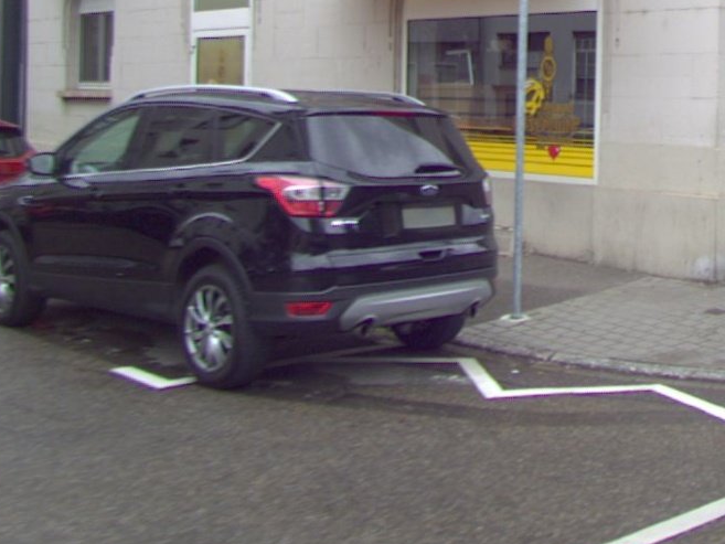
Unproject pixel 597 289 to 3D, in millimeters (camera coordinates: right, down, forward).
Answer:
(1902, 162, 8847)

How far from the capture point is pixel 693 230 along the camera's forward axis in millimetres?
8986

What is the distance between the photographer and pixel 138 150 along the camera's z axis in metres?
7.44

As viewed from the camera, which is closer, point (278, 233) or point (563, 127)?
point (278, 233)

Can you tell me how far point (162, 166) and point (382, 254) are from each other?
5.29 ft

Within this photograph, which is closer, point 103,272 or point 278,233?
point 278,233

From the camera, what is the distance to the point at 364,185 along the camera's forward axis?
6.29 metres

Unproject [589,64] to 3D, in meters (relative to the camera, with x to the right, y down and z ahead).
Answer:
(2.12, -1.86, 10.08)

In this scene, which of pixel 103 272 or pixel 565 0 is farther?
pixel 565 0

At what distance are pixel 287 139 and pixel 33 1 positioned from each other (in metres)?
13.9

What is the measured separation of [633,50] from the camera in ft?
30.8

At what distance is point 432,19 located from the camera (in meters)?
12.1

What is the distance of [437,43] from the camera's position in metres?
12.2

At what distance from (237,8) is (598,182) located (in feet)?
20.9

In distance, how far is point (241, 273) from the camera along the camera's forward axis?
652cm

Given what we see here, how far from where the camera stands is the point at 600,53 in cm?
959

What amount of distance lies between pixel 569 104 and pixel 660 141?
116cm

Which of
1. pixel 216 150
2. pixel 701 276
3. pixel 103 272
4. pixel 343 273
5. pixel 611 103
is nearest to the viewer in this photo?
pixel 343 273

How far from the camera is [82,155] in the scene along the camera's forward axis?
8149 mm

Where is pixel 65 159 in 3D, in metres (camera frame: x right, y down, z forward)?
(-2.01, -0.78, 8.14)

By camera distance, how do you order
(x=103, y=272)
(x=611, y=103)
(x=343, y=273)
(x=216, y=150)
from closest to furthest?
(x=343, y=273) → (x=216, y=150) → (x=103, y=272) → (x=611, y=103)

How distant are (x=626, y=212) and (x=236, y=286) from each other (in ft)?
14.3

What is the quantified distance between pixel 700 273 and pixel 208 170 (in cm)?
433
